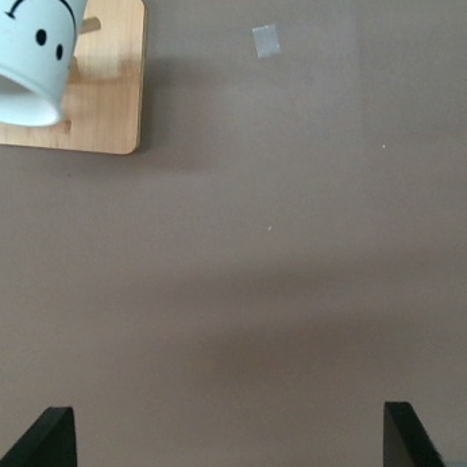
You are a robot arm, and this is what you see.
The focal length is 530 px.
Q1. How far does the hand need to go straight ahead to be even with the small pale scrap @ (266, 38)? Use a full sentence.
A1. The along-axis distance from the fingertips to the small pale scrap @ (266, 38) works out to 38.8 cm.

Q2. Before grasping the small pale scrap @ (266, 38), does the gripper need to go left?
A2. no

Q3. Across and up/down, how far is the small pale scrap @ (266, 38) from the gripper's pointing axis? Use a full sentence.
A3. The alignment correction needed for the small pale scrap @ (266, 38) in the gripper frame is 1.0 cm right and 21.3 cm up.

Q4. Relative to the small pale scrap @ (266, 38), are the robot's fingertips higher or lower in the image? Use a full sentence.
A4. The robot's fingertips are lower in the image.

